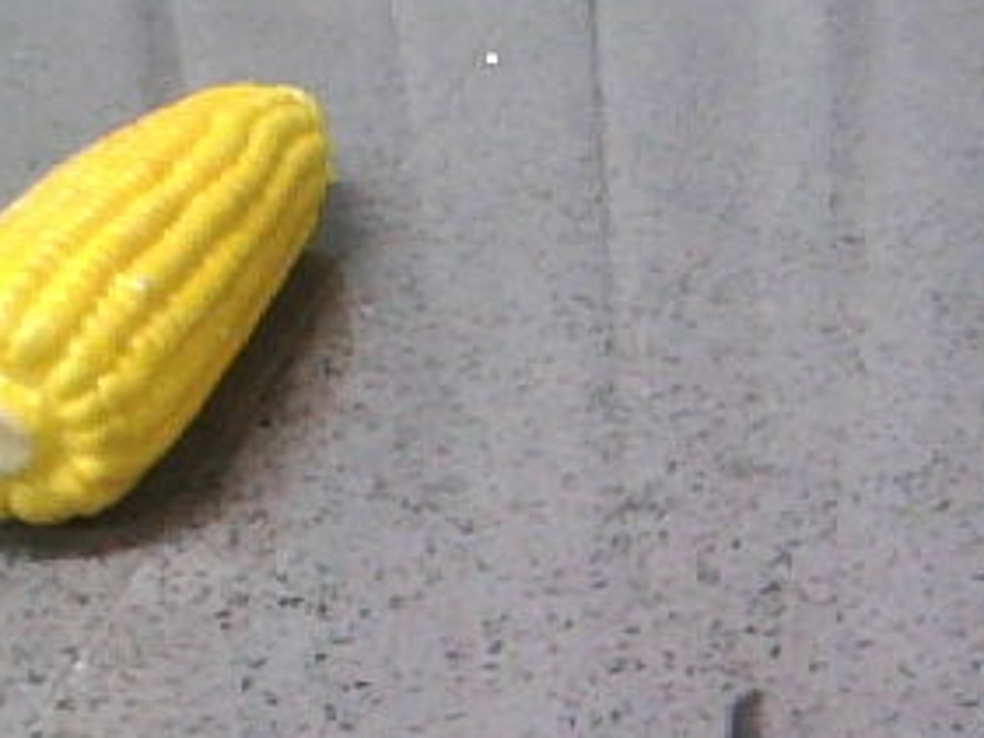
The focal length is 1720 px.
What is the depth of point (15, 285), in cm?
29.1
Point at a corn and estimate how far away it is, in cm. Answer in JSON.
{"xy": [71, 337], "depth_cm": 28.9}
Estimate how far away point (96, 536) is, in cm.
30.9
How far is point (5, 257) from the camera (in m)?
0.300
